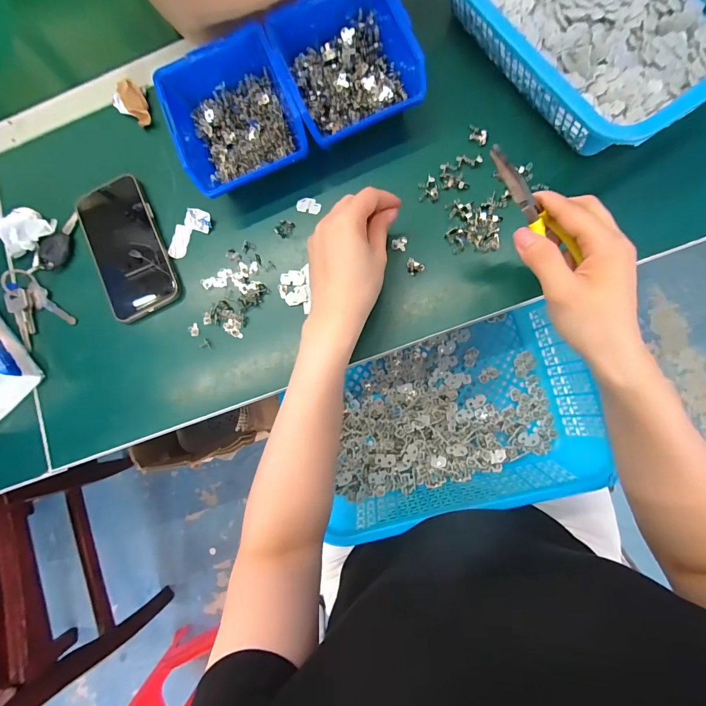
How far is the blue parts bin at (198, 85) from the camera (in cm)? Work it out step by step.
Edges: (202, 46), (261, 177)
True size across the view ≈ 15.0 cm
Size in pixels = √((261 − 202)² + (177 − 46)²) = 144 px
Focal length ≈ 360 px
Depth = focal length × true size / size in pixels = 360 × 15.0 / 144 = 37.5 cm
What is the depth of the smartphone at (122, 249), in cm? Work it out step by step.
Edges: (102, 185), (153, 313)
True size across the view ≈ 15.2 cm
Size in pixels = √((153 − 102)² + (313 − 185)²) = 138 px
Depth = focal length × true size / size in pixels = 360 × 15.2 / 138 = 39.7 cm
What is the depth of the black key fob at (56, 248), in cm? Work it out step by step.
Edges: (56, 231), (56, 269)
True size across the view ≈ 4.4 cm
Size in pixels = 269 − 231 = 38 px
Depth = focal length × true size / size in pixels = 360 × 4.4 / 38 = 41.7 cm
